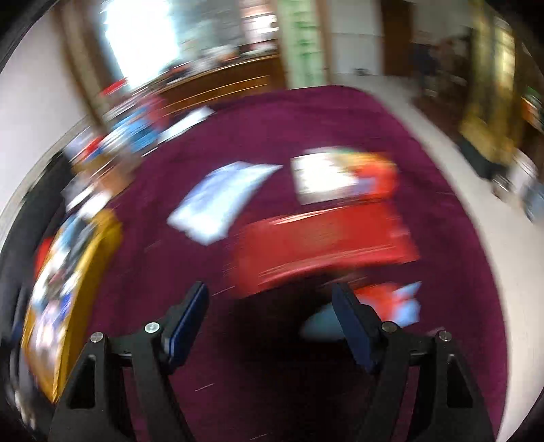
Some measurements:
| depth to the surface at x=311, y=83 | 1074mm |
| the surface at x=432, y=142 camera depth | 1449mm |
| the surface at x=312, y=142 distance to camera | 339mm |
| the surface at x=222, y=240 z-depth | 243mm |
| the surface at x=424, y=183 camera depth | 228mm |
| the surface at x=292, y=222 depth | 209mm |
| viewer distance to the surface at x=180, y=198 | 314mm |
